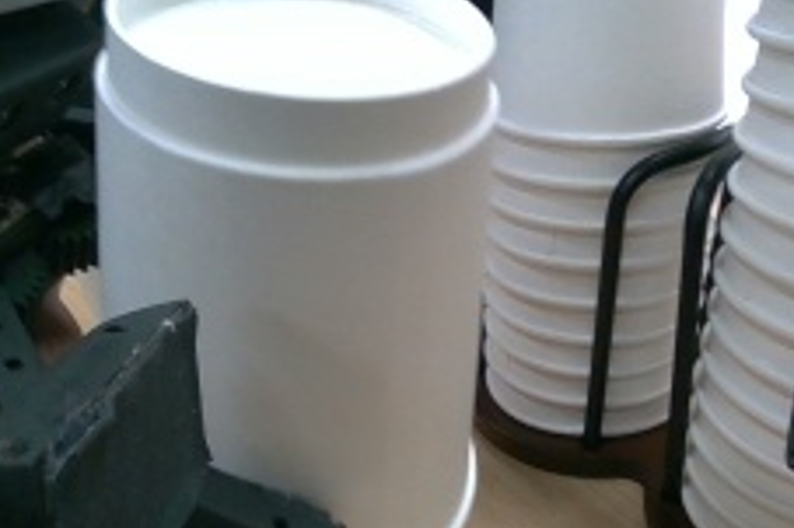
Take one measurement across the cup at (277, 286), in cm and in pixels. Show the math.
True size: about 6.4 cm
Endpoints: (103, 286), (477, 286)
Size in pixels = 477 - 103 = 374 px
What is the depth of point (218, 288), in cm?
11.5
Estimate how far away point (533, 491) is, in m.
0.29
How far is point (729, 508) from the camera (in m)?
0.23
